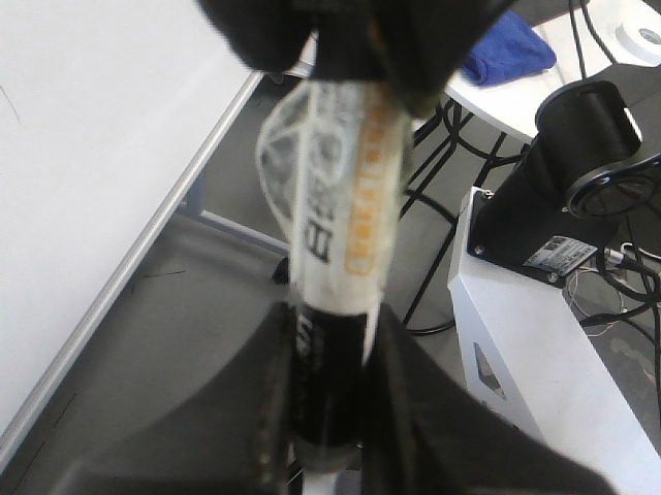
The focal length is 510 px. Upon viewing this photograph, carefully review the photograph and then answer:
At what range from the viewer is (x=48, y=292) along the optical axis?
37.6 centimetres

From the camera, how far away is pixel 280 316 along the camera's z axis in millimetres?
110

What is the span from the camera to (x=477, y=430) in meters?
0.07

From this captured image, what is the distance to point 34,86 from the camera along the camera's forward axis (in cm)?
34.8

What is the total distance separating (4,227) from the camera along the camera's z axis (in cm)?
33.7

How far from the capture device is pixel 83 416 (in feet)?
3.28

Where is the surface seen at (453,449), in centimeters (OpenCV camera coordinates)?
(1.5, 2.8, 6.4)

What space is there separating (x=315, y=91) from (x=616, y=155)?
329mm

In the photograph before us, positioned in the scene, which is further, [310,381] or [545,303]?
[545,303]

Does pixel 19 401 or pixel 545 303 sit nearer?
pixel 19 401

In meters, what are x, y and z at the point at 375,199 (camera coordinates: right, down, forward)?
(0.007, -0.004, 0.077)

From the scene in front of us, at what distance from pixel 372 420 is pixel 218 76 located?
536 millimetres

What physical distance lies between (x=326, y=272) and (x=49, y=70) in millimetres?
356

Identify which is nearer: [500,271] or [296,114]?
[296,114]

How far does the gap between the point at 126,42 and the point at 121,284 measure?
0.20m

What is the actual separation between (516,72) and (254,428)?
0.74 m

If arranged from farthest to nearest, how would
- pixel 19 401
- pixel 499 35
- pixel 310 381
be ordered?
1. pixel 499 35
2. pixel 19 401
3. pixel 310 381

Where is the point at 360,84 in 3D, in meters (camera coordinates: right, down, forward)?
(0.004, -0.019, 0.070)

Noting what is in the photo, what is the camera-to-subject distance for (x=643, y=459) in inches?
18.50

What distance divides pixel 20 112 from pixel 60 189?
59mm

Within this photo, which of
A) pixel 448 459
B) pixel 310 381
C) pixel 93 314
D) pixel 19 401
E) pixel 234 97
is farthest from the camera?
pixel 234 97

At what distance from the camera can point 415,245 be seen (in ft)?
4.90

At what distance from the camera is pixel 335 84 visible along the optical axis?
71 millimetres
